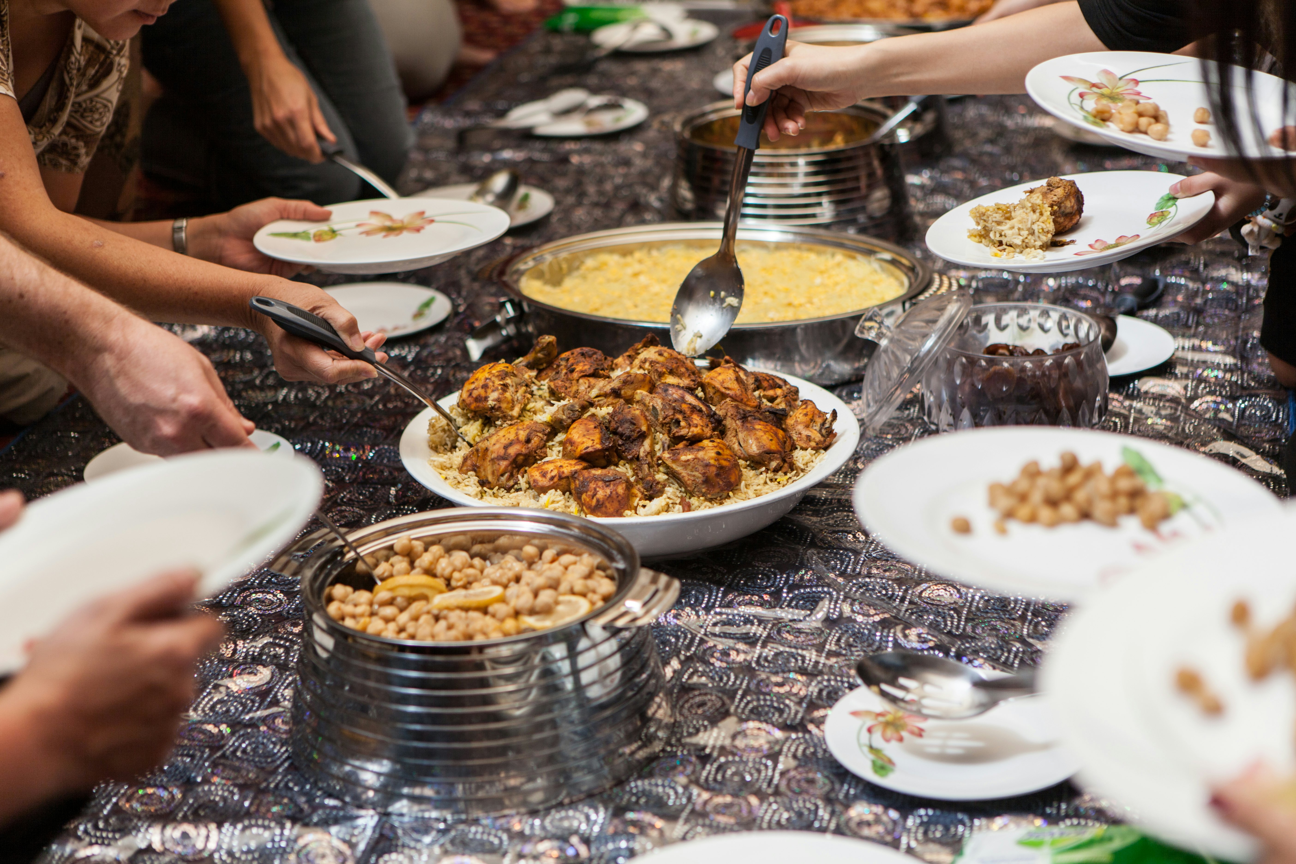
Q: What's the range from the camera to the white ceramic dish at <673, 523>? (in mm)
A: Estimated at 1275 millimeters.
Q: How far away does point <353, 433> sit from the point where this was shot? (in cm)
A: Roughly 160.6 centimeters.
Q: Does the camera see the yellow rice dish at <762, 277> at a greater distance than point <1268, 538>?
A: Yep
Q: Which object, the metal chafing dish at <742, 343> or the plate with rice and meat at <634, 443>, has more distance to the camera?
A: It would be the metal chafing dish.
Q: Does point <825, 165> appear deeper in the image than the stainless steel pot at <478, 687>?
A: Yep
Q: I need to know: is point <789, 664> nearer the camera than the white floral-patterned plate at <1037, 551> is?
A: Nope
